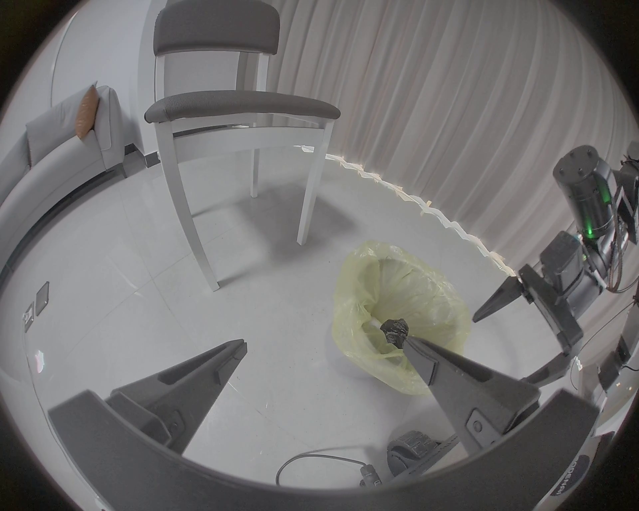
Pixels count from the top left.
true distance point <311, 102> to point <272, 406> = 0.634 m.
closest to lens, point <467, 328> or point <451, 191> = Point <467, 328>.
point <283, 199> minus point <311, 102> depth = 0.547 m.
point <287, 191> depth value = 0.867 m.
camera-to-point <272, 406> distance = 0.297 m.
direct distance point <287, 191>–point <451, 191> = 1.159 m.
